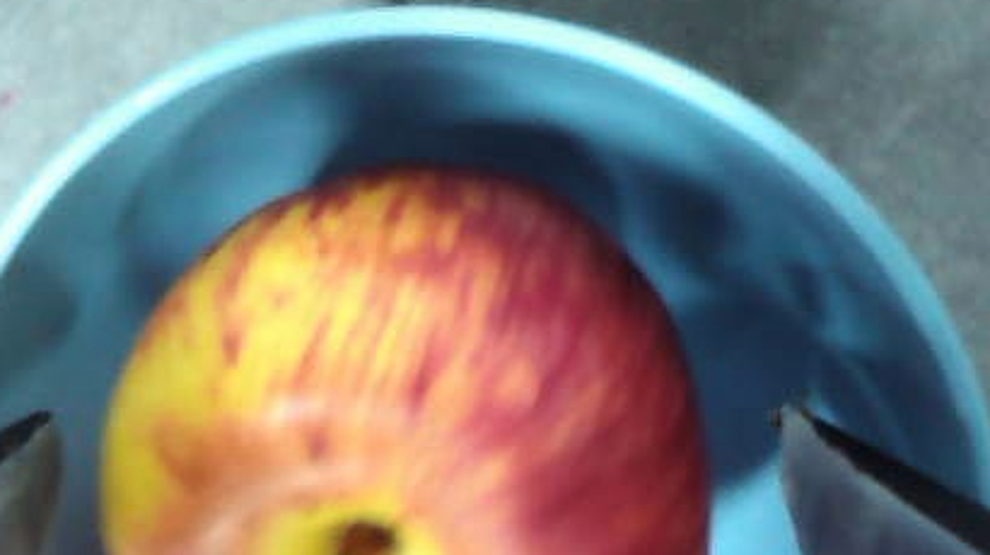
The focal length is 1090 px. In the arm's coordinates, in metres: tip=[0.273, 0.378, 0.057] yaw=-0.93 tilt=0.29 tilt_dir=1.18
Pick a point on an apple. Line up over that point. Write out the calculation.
Apple: at (406, 488)
Spot straight below the gripper: (433, 440)
Offset right in the picture ≈ 0.001 m
Offset up in the picture ≈ 0.003 m
Picture right, in the arm's axes = (cos(yaw), sin(yaw)) = (cos(-0.93), sin(-0.93)) = (0.598, -0.802)
Picture up, in the arm's axes = (-sin(yaw), cos(yaw)) = (0.802, 0.598)
Move = offset right × picture right + offset up × picture up = 0.001 × (0.598, -0.802) + 0.003 × (0.802, 0.598) = (0.003, 0.001) m
Goal = tip + move = (0.273, 0.378) + (0.003, 0.001) = (0.276, 0.379) m
Distance to move = √(0.003² + 0.001²) = 0.003 m
Lined up already (within 0.02 m)? 0.003 < 0.02, so yes
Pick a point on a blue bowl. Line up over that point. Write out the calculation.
Blue bowl: at (788, 283)
Spot straight below the gripper: (433, 440)
Offset right in the picture ≈ 0.043 m
Offset up in the picture ≈ 0.019 m
Picture right, in the arm's axes = (cos(yaw), sin(yaw)) = (cos(-0.93), sin(-0.93)) = (0.598, -0.802)
Picture up, in the arm's axes = (-sin(yaw), cos(yaw)) = (0.802, 0.598)
Move = offset right × picture right + offset up × picture up = 0.043 × (0.598, -0.802) + 0.019 × (0.802, 0.598) = (0.041, -0.023) m
Goal = tip + move = (0.273, 0.378) + (0.041, -0.023) = (0.314, 0.355) m
Distance to move = √(0.041² + (-0.023)²) = 0.047 m
Lined up already (within 0.02 m)? 0.047 ≥ 0.02, so no
